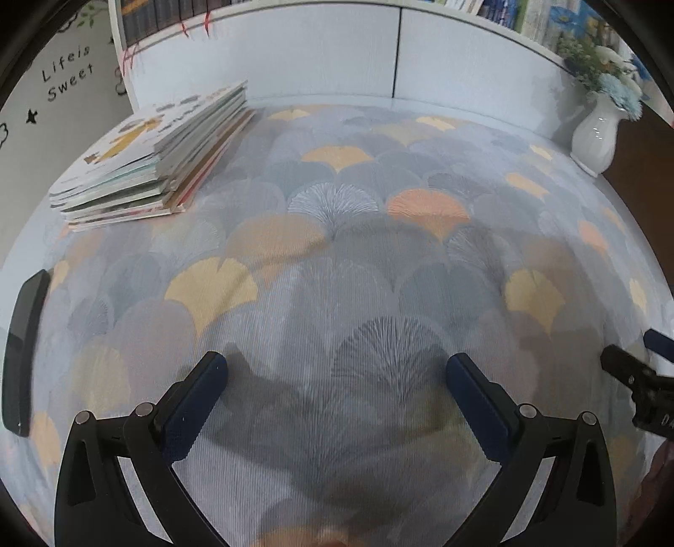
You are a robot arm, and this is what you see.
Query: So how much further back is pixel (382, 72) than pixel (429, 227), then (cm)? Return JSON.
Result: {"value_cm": 15.1}
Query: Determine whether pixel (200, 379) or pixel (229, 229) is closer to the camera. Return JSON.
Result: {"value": "pixel (200, 379)"}
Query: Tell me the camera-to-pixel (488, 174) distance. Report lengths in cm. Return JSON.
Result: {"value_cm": 19.5}
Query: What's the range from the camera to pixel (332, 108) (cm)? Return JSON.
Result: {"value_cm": 28.5}
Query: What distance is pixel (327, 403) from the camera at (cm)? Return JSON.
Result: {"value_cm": 9.7}
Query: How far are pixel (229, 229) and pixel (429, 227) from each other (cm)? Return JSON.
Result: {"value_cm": 12.5}
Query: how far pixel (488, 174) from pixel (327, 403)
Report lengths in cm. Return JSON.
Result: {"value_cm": 23.1}
